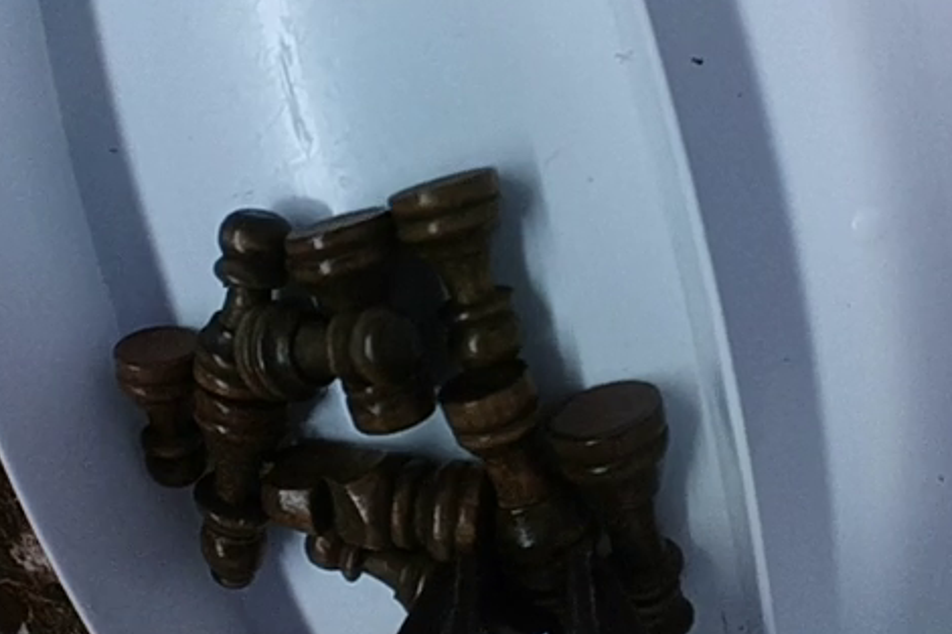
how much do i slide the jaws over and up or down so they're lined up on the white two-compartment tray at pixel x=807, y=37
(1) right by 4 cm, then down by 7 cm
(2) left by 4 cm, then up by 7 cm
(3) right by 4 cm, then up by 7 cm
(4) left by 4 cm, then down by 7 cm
3
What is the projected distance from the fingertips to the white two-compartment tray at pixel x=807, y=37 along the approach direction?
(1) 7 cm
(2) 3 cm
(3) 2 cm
2
